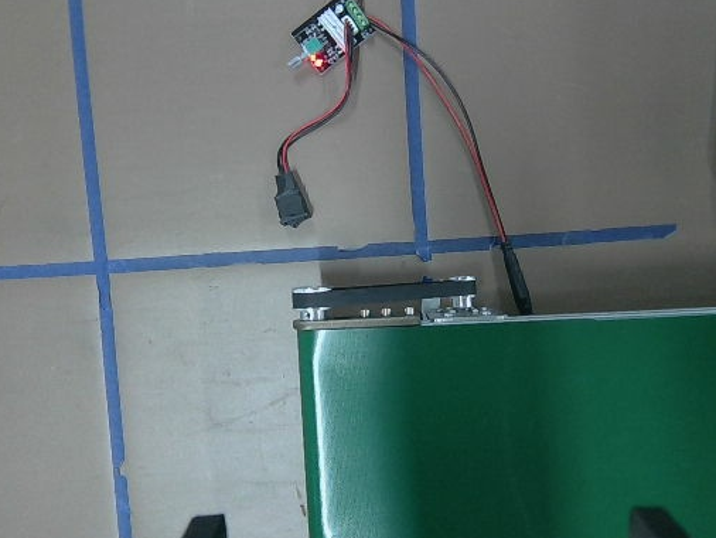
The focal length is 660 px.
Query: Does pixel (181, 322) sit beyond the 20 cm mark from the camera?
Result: yes
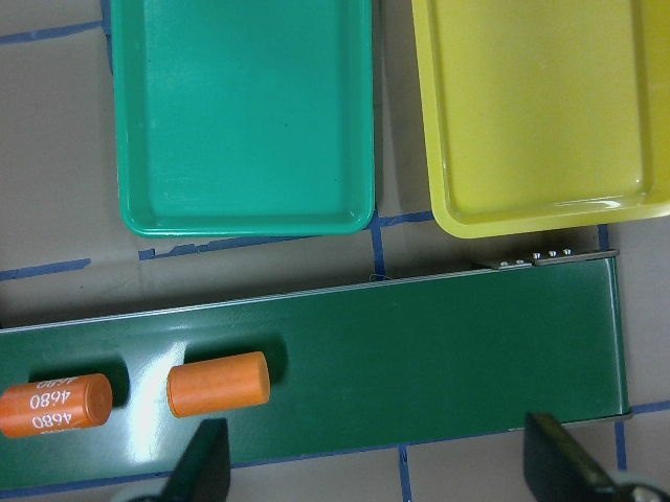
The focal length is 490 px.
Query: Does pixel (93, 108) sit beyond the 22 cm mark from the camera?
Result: yes
